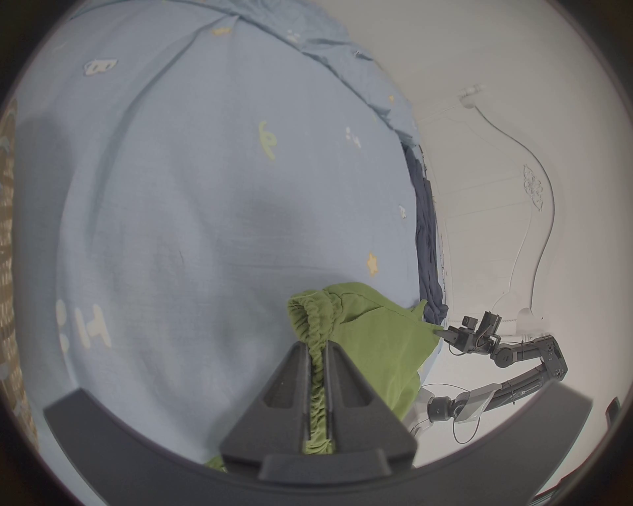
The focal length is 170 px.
Quick sanity check: the spot at pixel x=181, y=363 more than 3.6 cm out from the camera? True or false? -> True.
Quick sanity check: the spot at pixel x=221, y=332 more than 9 cm out from the camera? True or false? -> True.
Quick sanity check: the spot at pixel x=395, y=141 more than 20 cm out from the camera? True or false? -> True.
Quick sanity check: the spot at pixel x=266, y=377 more than 20 cm out from the camera? True or false? -> False.
Quick sanity check: the spot at pixel x=241, y=236 more than 6 cm out from the camera? True or false? -> True.
Quick sanity check: the spot at pixel x=313, y=127 more than 8.9 cm out from the camera? True or false? -> True.
depth of the spot at pixel x=435, y=361
(in centimeters) Tell me briefly. -> 57.0 cm, roughly.
What distance is there between the spot at pixel x=266, y=377 and the spot at pixel x=435, y=361, in centimeters? Tell me briefly. -> 79.8 cm
